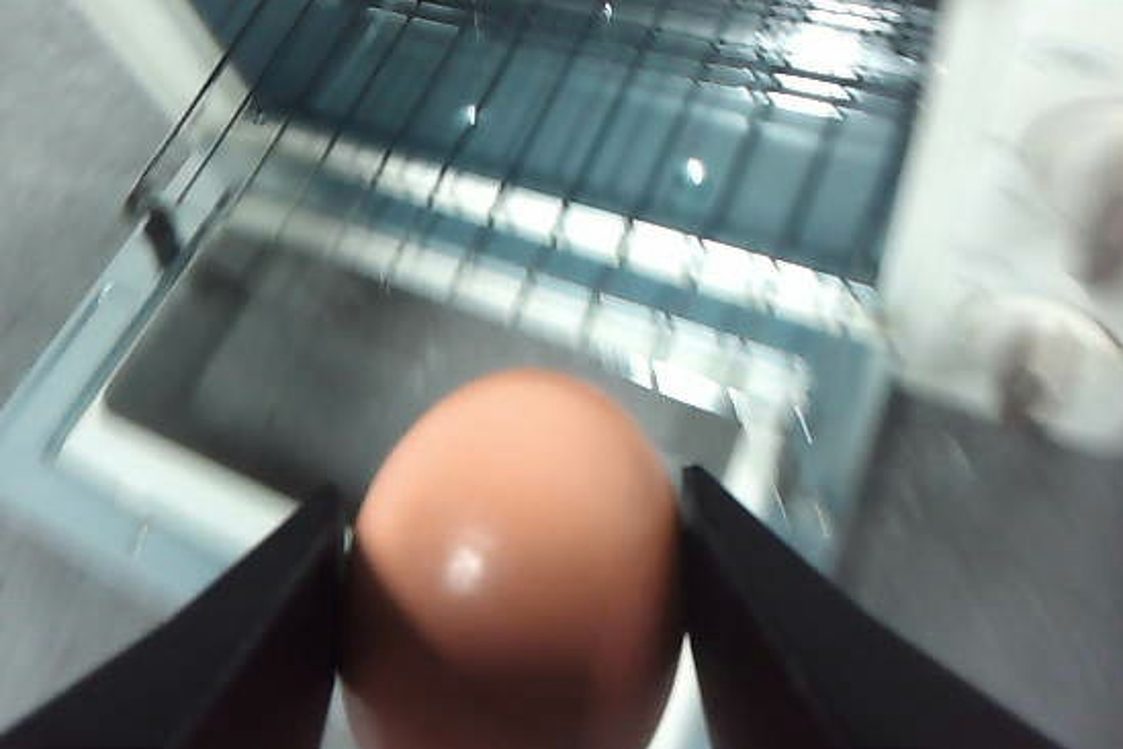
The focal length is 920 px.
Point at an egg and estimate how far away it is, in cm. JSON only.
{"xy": [512, 641], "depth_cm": 9.6}
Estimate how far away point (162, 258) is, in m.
0.425
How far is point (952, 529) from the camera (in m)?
0.299
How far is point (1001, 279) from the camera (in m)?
0.231
